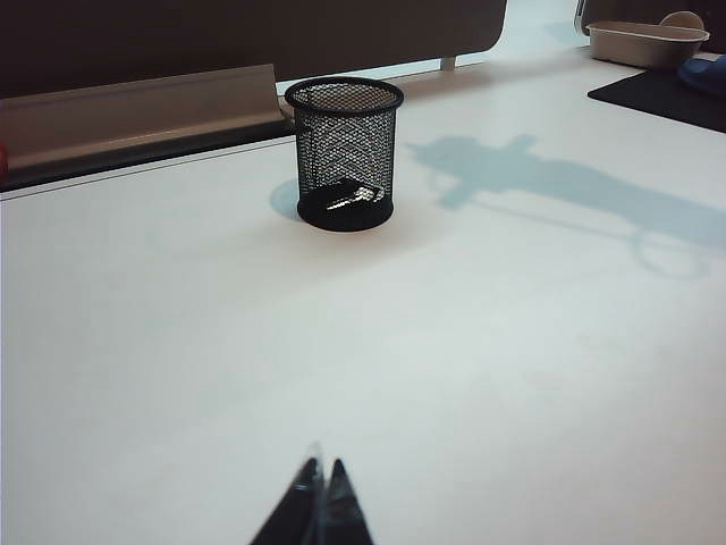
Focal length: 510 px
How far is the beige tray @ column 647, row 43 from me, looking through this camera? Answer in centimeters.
83.2 cm

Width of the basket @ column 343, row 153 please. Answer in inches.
3.1 in

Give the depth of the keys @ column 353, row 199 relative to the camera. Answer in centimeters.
40.8 cm

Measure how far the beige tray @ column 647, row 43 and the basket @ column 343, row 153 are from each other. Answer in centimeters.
70.1 cm

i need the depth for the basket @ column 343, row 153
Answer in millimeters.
387 mm

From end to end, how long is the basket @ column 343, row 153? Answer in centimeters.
12.5 cm

